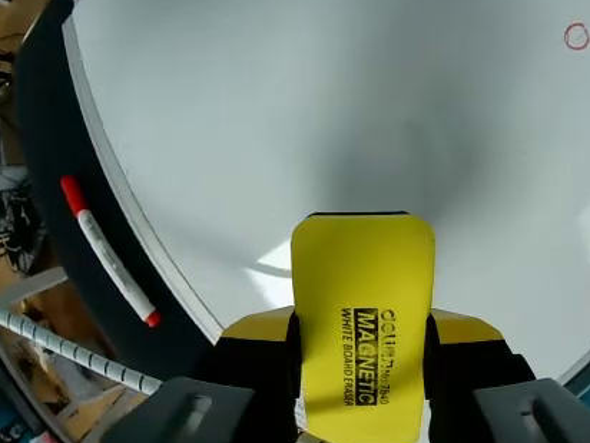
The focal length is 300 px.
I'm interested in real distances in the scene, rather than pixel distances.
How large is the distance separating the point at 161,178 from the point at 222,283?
3.17 inches

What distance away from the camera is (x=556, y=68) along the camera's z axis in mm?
127

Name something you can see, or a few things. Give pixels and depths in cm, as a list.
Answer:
- eraser (363, 317): 9.1 cm

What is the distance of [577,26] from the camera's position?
11.3 centimetres

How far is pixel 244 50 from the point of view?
167mm

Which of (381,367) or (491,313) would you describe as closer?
(381,367)

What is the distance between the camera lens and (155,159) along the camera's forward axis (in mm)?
191

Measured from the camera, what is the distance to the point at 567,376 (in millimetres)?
168

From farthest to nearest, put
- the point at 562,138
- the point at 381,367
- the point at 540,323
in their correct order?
the point at 540,323
the point at 562,138
the point at 381,367

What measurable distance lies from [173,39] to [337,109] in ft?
0.427

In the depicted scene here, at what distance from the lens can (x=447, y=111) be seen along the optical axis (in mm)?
151

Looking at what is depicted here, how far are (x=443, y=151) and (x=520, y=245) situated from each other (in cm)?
8.5

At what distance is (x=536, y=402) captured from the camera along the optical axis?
4.2 centimetres

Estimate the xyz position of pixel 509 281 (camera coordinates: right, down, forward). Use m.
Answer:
(0.140, 0.046, 0.163)

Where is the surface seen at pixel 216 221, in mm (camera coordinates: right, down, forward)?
(-50, 1, 189)

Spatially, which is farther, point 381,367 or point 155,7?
point 155,7

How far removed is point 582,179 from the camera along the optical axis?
139mm

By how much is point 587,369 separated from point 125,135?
1.505 ft
